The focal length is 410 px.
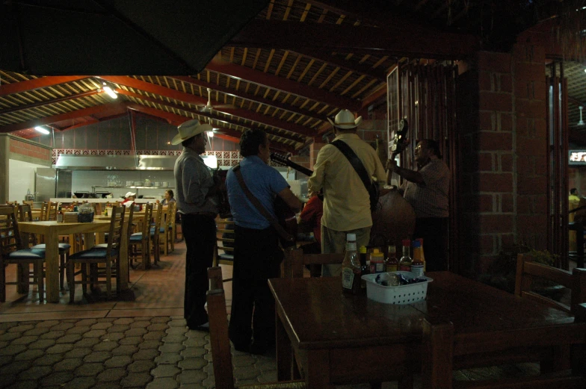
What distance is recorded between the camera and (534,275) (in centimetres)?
175

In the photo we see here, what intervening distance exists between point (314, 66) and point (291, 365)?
5288mm

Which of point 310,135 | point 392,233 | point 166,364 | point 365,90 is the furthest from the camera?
point 310,135

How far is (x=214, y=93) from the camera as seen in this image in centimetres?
1005

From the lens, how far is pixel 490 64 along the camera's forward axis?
12.0 ft

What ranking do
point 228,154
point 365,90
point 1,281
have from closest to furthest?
point 1,281 < point 365,90 < point 228,154

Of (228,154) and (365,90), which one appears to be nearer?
(365,90)

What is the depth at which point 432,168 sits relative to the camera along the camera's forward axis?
339cm

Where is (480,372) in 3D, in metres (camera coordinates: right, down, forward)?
(1.10, 1.04, 2.41)

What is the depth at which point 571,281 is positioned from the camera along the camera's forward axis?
4.58 feet

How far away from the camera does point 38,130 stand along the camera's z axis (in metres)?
15.4

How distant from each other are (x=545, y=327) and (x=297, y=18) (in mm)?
4746

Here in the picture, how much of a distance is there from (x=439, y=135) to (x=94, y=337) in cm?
343

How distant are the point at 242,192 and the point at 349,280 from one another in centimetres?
130

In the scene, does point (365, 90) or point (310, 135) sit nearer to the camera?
point (365, 90)

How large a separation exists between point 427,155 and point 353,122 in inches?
32.7

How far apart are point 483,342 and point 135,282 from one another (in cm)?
473

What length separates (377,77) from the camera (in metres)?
5.64

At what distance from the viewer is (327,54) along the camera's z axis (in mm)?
5562

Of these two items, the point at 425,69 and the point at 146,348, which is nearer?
the point at 146,348

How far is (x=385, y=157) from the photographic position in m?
4.05

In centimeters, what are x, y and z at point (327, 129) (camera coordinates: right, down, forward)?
(80, -149, 941)

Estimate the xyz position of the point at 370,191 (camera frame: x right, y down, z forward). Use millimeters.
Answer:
(567, -22, 3008)
